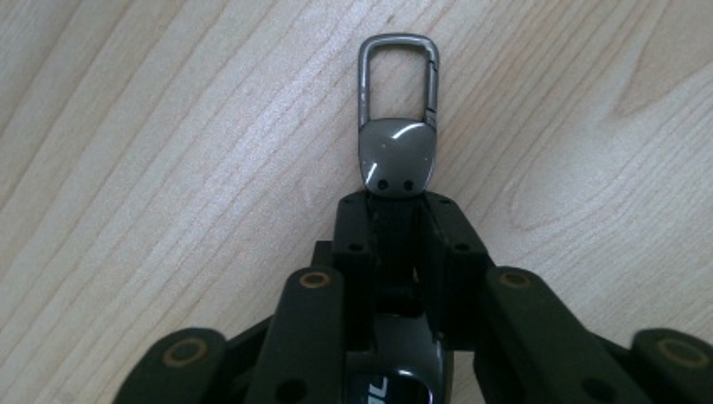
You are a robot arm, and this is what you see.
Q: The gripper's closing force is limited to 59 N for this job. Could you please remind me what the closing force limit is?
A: 59 N
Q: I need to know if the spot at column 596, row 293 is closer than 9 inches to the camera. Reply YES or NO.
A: YES
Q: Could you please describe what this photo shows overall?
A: A black gripper reaches in from the bottom of the photo over a light surface with a wood-grain pattern. Between its fingers is a shiny dark item with a metal clip loop at its far end. Nothing else is lying on the surface in view.
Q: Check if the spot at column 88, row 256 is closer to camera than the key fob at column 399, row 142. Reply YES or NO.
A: NO
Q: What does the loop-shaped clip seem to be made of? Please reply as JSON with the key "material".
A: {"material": "metal"}
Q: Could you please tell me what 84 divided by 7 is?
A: 12
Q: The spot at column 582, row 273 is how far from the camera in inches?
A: 4.4 inches from the camera.
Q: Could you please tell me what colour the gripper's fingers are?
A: Black
